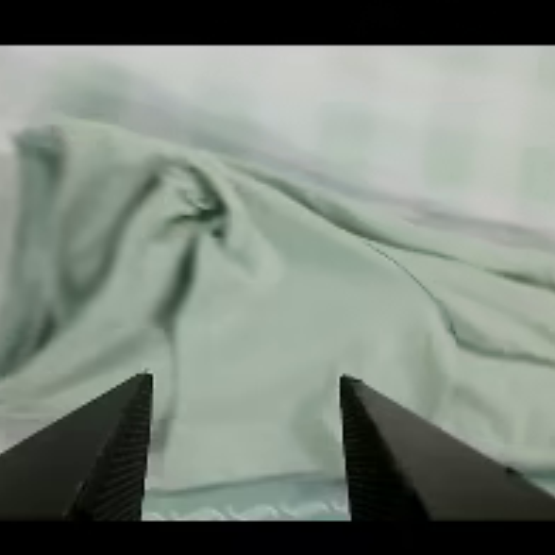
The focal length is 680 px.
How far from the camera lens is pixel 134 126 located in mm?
368

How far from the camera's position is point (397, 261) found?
1.432ft

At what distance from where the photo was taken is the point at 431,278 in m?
0.446

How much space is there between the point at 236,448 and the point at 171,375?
6.0 centimetres

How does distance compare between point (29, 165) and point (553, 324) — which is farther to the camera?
point (553, 324)

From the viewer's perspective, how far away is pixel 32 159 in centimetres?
34.3

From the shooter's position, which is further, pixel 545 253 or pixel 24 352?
pixel 545 253

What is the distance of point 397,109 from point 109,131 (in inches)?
7.24

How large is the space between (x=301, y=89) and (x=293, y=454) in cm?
21.8

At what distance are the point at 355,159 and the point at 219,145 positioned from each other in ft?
0.289

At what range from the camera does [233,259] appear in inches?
15.50

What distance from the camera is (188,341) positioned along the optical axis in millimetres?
382

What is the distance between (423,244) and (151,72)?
200 mm

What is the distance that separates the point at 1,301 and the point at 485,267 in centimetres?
30.6

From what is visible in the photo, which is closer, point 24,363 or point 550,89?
point 24,363

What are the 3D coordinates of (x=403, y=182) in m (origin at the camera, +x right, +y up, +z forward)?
(0.080, 0.060, 0.438)

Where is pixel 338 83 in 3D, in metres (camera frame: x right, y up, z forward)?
(0.037, 0.117, 0.416)

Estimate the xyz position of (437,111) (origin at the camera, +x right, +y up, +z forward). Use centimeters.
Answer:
(10.3, 10.7, 44.5)

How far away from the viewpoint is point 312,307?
0.413m

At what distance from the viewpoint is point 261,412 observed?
15.75 inches

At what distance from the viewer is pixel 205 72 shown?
38.2cm
